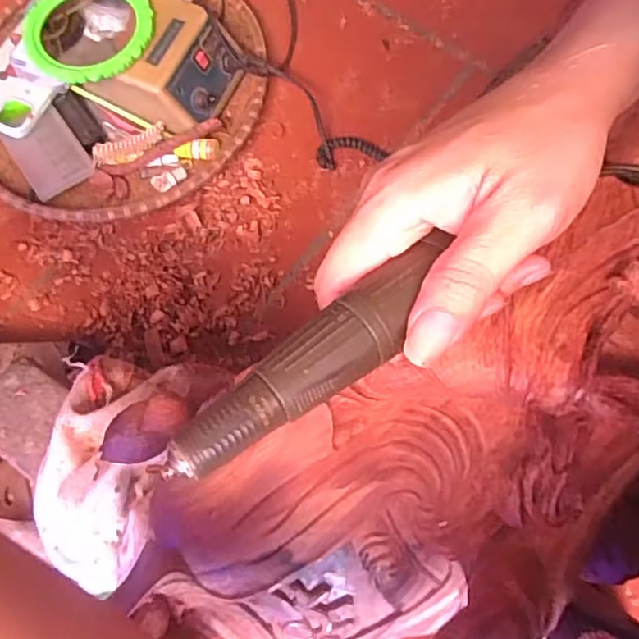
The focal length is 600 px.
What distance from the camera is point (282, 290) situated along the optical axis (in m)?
0.57

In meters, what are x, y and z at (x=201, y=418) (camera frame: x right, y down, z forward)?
(-0.037, 0.030, 0.187)

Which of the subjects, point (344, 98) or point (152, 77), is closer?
point (152, 77)

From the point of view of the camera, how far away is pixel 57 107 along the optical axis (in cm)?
58.3

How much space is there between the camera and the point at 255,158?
606 millimetres

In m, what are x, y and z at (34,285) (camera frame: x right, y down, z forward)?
(-0.281, -0.034, 0.565)

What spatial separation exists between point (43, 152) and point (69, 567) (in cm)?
39.3

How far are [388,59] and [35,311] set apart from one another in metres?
0.46

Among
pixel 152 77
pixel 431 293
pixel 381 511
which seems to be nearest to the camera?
pixel 431 293

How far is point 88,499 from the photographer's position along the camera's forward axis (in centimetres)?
35.0

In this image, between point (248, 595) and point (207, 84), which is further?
point (207, 84)

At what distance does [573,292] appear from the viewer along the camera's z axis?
26.4cm

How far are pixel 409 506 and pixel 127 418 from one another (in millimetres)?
136

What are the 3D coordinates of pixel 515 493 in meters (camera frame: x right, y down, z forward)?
(0.068, 0.060, 0.226)

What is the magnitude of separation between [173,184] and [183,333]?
15.1 cm

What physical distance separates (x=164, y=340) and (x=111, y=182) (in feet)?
0.58

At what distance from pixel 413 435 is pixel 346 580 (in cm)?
6.1

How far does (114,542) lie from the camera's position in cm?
35.6

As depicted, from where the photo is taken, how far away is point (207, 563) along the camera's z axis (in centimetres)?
24.7

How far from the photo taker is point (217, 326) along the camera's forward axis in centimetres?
55.9

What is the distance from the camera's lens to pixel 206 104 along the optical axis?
1.925 ft

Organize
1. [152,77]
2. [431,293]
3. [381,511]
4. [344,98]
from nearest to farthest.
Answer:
[431,293], [381,511], [152,77], [344,98]

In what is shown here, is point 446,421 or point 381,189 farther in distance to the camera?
point 446,421
